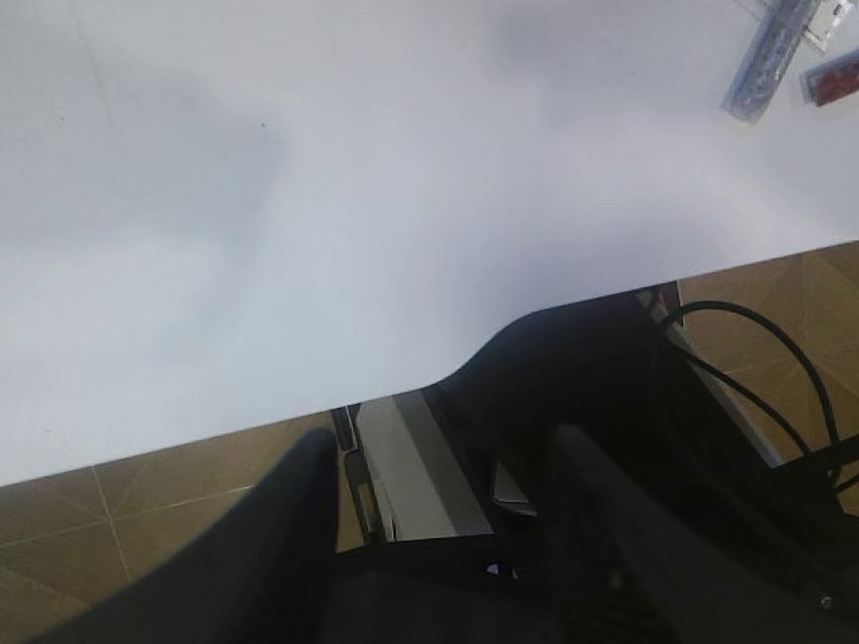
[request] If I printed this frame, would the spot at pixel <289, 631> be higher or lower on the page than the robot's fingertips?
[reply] The spot at pixel <289, 631> is lower in the frame.
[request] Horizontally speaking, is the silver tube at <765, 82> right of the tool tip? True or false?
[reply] true
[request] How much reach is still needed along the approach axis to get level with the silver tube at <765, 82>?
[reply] Around 214 mm forward.
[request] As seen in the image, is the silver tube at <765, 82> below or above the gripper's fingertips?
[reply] The silver tube at <765, 82> appears above the gripper's fingertips in the image.
